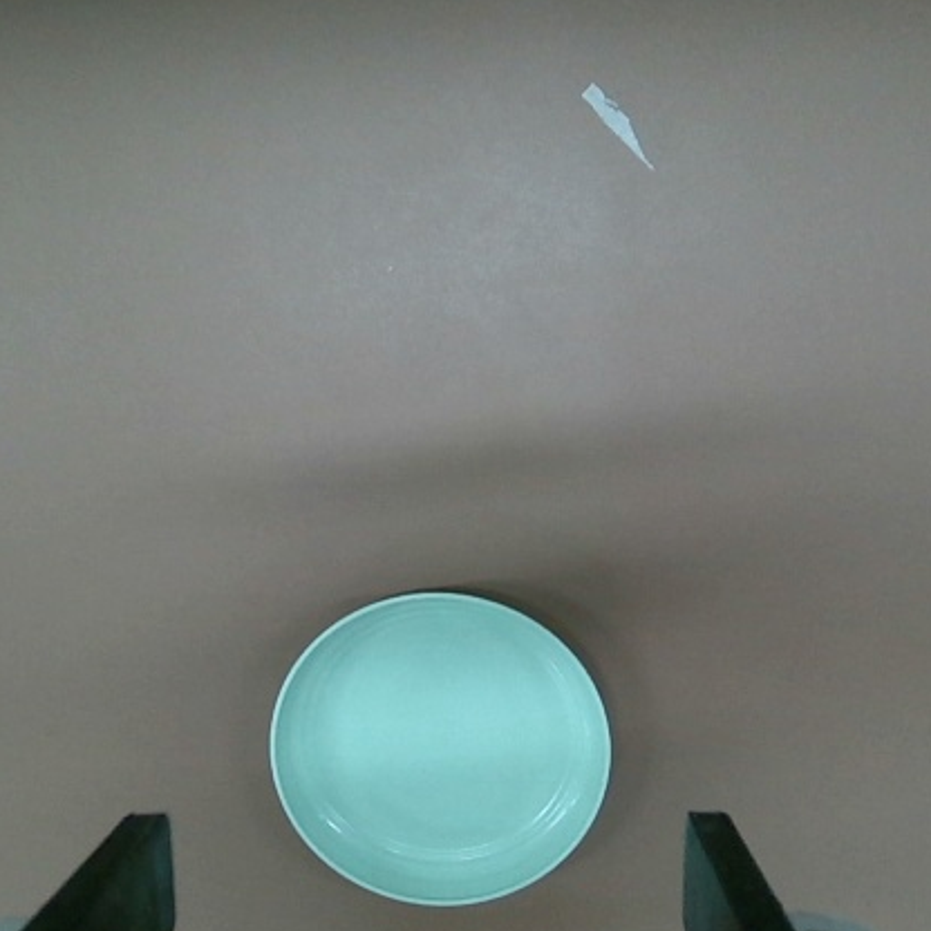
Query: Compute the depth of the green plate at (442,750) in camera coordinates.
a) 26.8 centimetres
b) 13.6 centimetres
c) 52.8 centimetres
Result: c)
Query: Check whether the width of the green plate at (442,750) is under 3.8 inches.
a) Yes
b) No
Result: b)
